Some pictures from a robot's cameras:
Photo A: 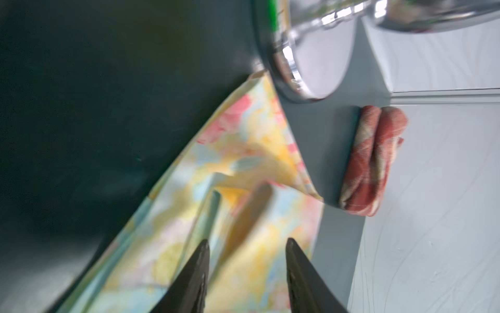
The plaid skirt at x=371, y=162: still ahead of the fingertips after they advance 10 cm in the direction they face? yep
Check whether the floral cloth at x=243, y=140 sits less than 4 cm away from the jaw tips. nope
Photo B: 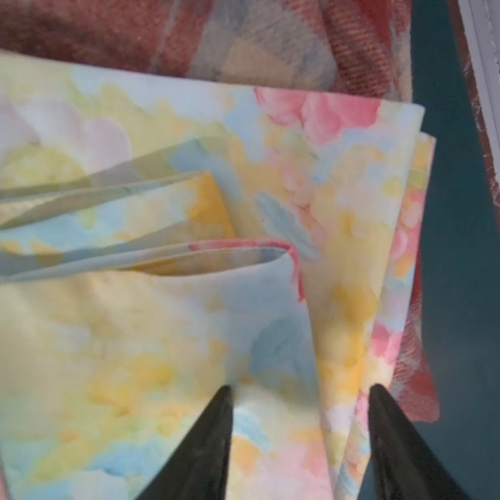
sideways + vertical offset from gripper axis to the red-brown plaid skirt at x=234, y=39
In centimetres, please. 2.0 left, 10.4 up
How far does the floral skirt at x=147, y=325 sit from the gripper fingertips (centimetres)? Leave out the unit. 5.4
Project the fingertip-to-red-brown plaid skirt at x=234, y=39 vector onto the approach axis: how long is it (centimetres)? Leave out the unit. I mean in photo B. 5.1
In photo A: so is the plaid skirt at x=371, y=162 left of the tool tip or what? nope
